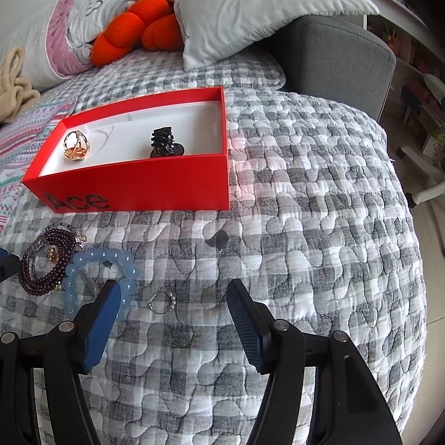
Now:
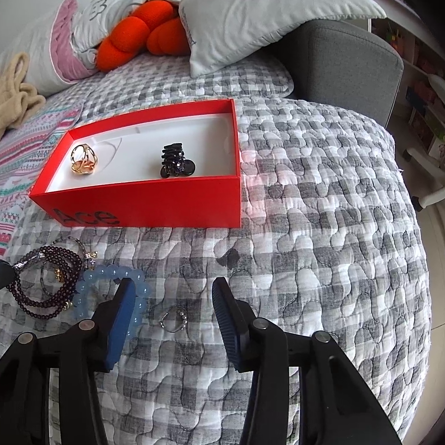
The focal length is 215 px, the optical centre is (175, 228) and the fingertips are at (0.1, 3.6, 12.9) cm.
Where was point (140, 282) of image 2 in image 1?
[129, 263]
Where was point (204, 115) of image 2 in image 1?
[194, 102]
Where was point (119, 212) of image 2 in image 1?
[109, 195]
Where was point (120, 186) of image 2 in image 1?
[111, 167]
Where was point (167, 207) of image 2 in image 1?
[157, 189]
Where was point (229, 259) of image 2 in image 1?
[218, 240]
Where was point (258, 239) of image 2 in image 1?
[246, 220]
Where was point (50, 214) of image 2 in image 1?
[43, 201]
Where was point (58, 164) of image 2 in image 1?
[51, 151]
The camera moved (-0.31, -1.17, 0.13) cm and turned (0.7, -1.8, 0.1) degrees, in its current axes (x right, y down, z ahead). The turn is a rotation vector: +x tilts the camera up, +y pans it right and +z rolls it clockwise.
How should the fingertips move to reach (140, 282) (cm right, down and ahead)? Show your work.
Same point in image 1: (129, 263)
Lens distortion: small
Corrected for the turn = (129, 263) rotated by (-0.7, 1.8, -0.1) degrees = (136, 266)
Disparity in y = 266 − 282 = -16 px
Pixels from centre = 266 − 228 = 38 px
Depth = (focal length × move down − pixels from centre × move ahead) / disparity = (215 × (-1.17) − 38 × 0.13) / (-16) = (-251.55 − 4.94) / (-16) = -256.49 / (-16) = 16.0 cm
Right of the camera = (x − centre x) × depth / focal length = (140 − 175) × 16.0 / 215 = -2.6 cm
Down from the camera = (y − centre y) × depth / focal length = (282 − 228) × 16.0 / 215 = 4.0 cm
Offset = (right, down, depth) − fingertips = (-2.6, 4.0, 16.0) − (0.1, 3.6, 12.9) = (-2.7, 0.4, 3.1) cm
Between the fingers? no
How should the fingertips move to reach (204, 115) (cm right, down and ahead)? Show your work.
Same point in image 1: (194, 102)
Lens distortion: too large to triangulate
Depth by eye ≈ 17.0 cm
Right of the camera ≈ 2.5 cm
Down from the camera ≈ -10.0 cm
Offset = (right, down, depth) − fingertips = (2.5, -10.0, 17.0) − (0.1, 3.6, 12.9) = (2.4, -13.6, 4.1) cm
Between the fingers? no
